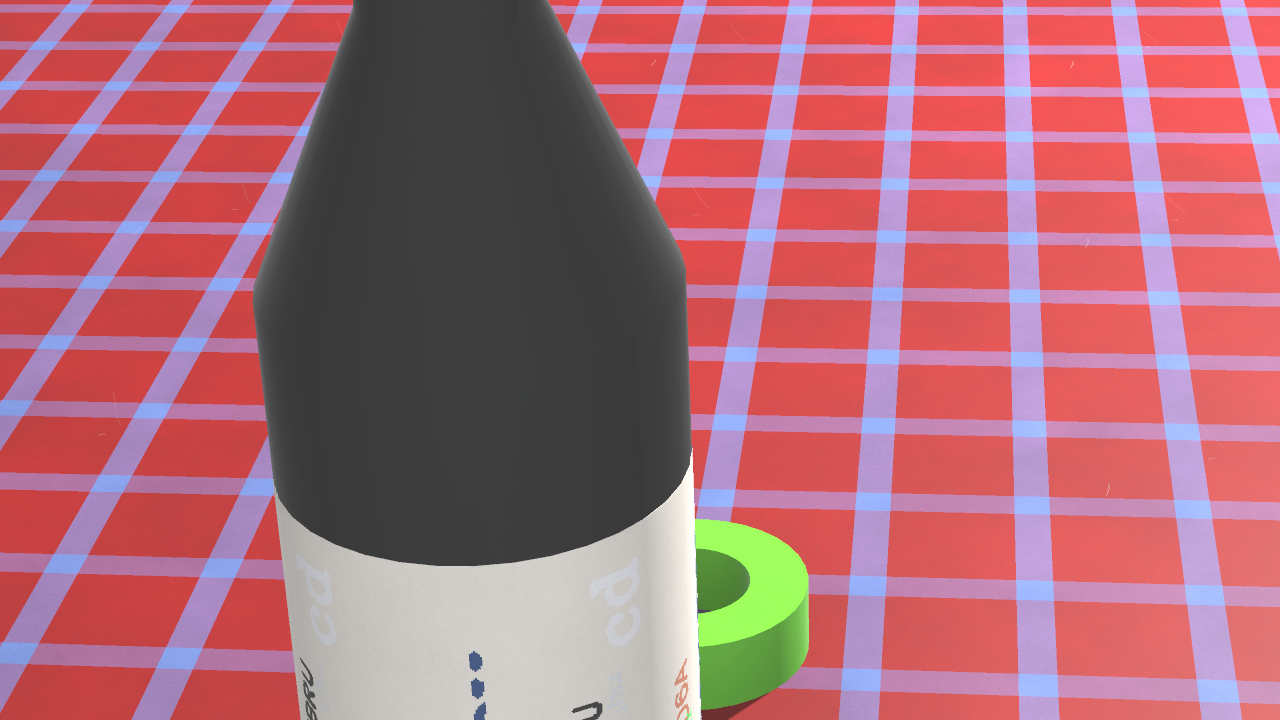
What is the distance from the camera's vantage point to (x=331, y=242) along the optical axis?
17.43 inches

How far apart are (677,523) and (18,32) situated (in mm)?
729

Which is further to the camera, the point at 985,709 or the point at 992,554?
the point at 992,554

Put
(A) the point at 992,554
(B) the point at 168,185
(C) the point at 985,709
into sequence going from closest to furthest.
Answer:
(C) the point at 985,709, (A) the point at 992,554, (B) the point at 168,185

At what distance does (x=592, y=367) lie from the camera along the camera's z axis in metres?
0.444

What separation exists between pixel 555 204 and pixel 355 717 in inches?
4.08

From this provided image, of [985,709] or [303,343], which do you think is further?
[985,709]

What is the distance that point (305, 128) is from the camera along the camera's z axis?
102.6 cm

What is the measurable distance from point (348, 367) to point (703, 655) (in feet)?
0.803

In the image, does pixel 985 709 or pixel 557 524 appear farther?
pixel 985 709

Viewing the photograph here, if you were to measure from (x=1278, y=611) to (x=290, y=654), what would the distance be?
26.0 centimetres

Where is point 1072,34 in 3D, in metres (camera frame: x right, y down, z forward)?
(0.175, -0.132, 1.083)

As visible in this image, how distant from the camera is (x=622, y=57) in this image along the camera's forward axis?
3.542ft

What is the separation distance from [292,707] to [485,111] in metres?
0.286

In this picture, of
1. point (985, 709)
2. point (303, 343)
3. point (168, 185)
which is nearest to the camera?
point (303, 343)

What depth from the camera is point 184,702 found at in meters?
0.685

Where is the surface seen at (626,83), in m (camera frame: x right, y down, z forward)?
(-0.005, -0.109, 1.054)

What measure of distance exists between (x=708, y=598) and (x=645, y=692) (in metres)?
0.233

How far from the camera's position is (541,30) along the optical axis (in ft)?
1.448

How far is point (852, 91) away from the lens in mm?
1038

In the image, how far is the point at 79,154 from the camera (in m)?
1.011

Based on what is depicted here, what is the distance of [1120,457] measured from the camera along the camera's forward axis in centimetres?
77.8

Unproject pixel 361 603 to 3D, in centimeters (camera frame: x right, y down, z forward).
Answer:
(-4.8, 4.2, 46.4)
